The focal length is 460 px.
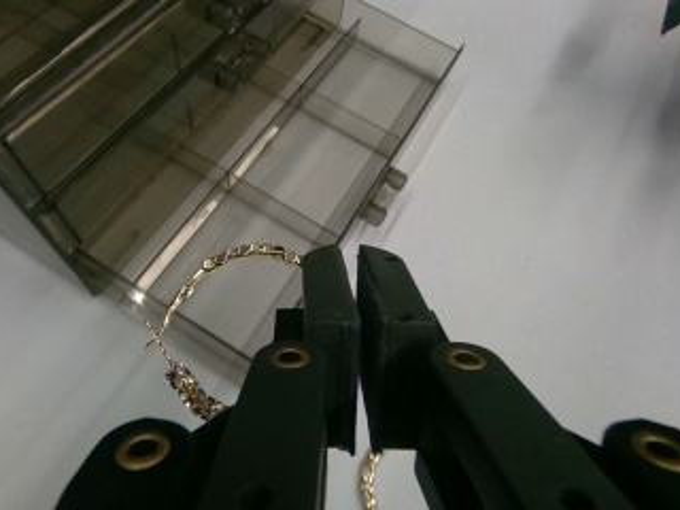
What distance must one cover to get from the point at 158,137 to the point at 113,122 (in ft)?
0.099

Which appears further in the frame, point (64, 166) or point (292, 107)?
point (292, 107)

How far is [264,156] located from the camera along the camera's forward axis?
0.849ft

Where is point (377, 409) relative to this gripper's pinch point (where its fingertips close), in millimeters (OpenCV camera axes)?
(5, 19, -34)

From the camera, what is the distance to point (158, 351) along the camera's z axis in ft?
0.669

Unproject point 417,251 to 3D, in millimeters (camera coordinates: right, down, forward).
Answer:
(41, -2, 250)

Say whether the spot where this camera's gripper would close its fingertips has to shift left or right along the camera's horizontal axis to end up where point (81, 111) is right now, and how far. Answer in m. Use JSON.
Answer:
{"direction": "left", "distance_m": 0.085}

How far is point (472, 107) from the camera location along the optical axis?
0.302 m

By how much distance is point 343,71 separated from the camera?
11.70 inches

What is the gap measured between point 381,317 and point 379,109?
23.3 centimetres

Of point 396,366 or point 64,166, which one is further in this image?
point 64,166

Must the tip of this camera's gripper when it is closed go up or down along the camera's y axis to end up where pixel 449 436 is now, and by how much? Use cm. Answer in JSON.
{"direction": "down", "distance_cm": 1.7}

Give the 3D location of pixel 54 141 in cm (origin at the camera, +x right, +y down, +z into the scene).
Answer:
(-9.0, -3.6, 13.8)

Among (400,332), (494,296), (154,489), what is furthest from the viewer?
(494,296)

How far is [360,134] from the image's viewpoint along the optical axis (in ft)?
0.909

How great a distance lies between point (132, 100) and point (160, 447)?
14.6 cm

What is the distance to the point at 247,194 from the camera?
0.247 meters

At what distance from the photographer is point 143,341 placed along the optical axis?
0.204 m

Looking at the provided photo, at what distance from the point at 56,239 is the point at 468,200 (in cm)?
20.9

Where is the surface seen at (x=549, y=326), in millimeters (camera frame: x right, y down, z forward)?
(107, 37, 244)

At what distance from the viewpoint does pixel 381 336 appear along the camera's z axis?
7.8 cm

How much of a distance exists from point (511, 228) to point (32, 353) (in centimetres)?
24.9

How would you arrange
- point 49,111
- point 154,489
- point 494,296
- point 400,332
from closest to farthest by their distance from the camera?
1. point 154,489
2. point 400,332
3. point 49,111
4. point 494,296

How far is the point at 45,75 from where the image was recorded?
12.9cm

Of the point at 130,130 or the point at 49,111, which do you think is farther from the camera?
the point at 130,130

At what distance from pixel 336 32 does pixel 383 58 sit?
37 mm

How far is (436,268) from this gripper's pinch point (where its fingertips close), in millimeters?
142
